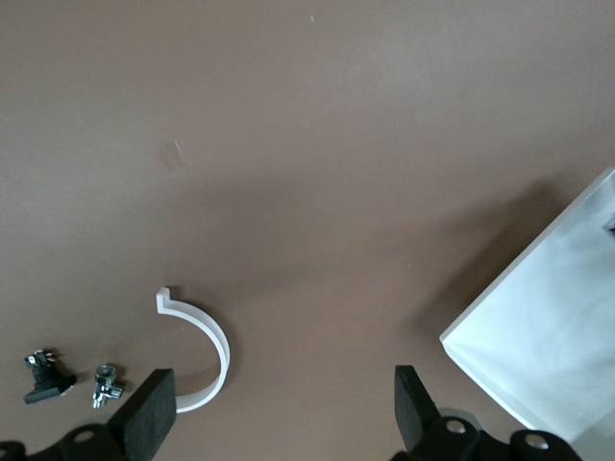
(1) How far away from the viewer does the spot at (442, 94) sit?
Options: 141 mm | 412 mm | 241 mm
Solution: 412 mm
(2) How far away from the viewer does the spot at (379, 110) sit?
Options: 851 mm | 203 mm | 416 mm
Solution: 416 mm
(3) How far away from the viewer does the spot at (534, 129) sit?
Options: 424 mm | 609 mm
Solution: 424 mm
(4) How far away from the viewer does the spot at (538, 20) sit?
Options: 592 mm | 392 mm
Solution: 392 mm
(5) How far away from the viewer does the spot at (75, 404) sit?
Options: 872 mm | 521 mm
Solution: 521 mm
